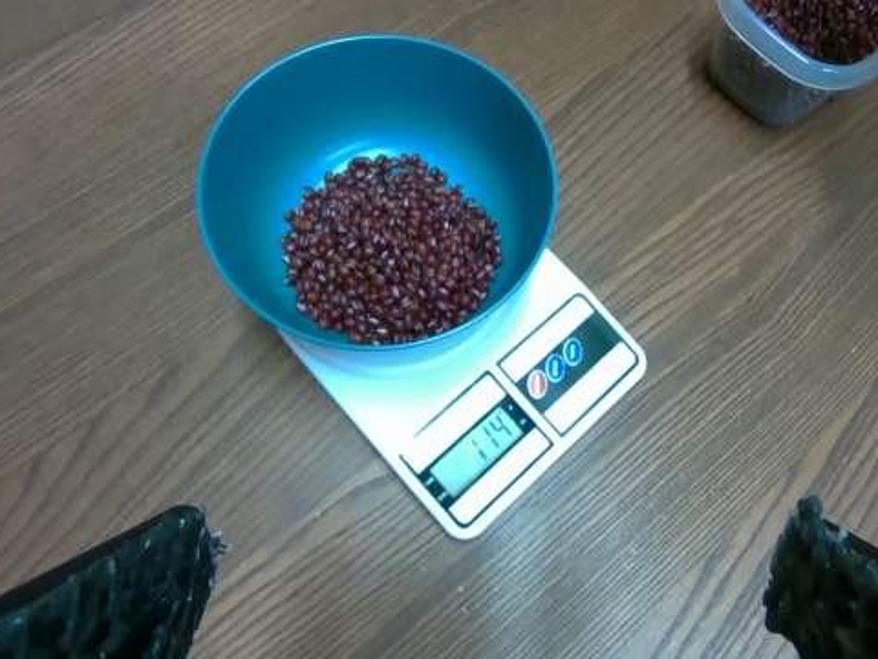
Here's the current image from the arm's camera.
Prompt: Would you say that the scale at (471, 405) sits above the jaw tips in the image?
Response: Yes.

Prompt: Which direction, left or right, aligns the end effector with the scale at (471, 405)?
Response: Should be left.

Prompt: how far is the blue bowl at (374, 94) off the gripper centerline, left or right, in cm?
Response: 7.2 centimeters left to line up with the blue bowl at (374, 94).

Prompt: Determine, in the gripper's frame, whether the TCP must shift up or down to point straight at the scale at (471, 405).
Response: In the gripper's own frame, pointing straight at the scale at (471, 405) requires the gripper to move down.

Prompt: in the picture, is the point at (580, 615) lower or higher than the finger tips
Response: In the picture, the point at (580, 615) appears lower than the finger tips.

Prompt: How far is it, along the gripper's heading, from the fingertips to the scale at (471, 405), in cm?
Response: Close to 20.7 centimeters.

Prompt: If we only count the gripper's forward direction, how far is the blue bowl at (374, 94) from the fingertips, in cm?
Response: Approximately 28.0 centimeters.

